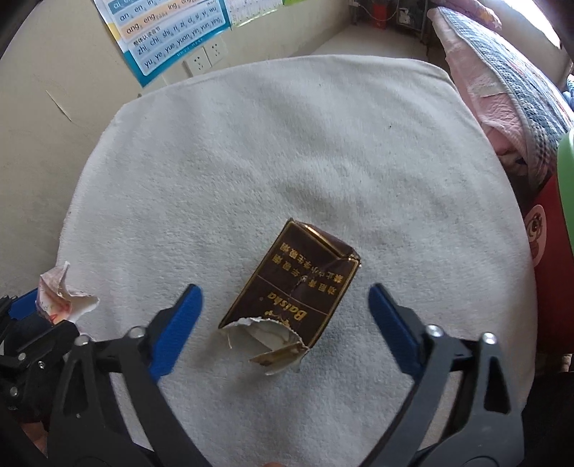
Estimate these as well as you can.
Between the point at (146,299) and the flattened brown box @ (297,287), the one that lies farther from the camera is the point at (146,299).
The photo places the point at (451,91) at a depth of 19.3 cm.
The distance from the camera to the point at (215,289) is 13.8 cm.
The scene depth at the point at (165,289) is 14.1 cm.
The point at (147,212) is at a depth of 17.0 cm.
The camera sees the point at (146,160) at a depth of 19.6 cm.
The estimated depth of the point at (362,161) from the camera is 16.2 cm.
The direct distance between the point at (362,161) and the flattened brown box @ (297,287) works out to 11.0 cm.
